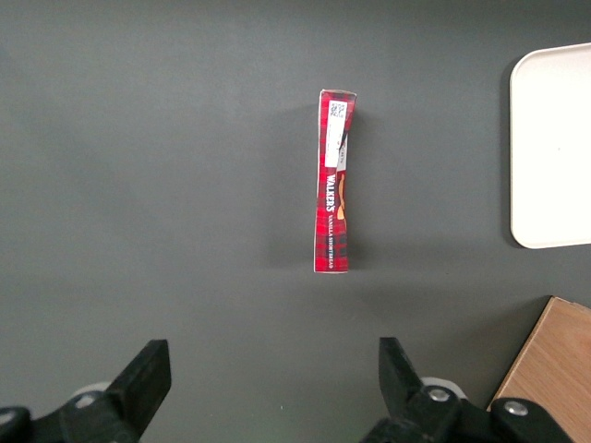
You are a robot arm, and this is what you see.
- jaw alignment to the box @ <334, 185>: right by 0.06 metres; up by 0.06 metres
